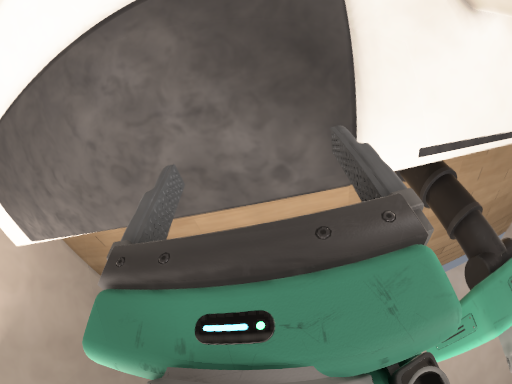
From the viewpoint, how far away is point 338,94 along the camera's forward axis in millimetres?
191

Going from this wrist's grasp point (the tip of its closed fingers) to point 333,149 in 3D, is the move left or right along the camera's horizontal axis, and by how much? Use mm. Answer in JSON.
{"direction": "right", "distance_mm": 55}

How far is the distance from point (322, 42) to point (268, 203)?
3.861ft

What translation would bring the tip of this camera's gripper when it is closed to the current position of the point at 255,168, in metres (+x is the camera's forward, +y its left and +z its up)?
(0.094, -0.002, 0.002)

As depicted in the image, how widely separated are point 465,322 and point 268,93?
451mm

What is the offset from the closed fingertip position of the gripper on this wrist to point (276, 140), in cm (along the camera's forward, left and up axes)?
(7.3, -2.4, 2.9)

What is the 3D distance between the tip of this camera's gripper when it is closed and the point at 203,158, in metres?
0.10

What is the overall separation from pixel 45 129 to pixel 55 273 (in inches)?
86.49

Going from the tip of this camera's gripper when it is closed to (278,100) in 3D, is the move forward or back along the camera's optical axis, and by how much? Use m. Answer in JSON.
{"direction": "forward", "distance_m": 0.046}

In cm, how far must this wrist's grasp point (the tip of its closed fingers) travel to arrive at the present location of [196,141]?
9.6

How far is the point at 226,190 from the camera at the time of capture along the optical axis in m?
0.26

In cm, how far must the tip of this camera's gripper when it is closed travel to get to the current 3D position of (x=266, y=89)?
8.1

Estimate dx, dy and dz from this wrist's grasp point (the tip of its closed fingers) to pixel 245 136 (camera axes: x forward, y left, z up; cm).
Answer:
(6.9, 0.8, 3.2)

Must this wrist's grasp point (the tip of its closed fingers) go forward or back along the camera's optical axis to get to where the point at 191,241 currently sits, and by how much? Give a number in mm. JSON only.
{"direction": "back", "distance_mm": 82}

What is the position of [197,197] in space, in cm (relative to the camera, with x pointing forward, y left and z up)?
(26.9, 7.3, -0.7)

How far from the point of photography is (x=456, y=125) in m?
0.22

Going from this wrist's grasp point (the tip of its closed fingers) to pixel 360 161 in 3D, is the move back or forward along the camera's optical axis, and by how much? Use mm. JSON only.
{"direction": "back", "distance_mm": 50}

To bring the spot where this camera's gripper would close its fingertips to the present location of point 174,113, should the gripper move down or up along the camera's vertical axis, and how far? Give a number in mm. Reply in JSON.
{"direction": "up", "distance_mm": 53}

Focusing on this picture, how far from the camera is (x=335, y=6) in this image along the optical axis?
13.7 cm

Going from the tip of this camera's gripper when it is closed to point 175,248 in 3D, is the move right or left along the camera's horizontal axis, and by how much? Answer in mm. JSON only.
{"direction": "left", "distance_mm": 24}
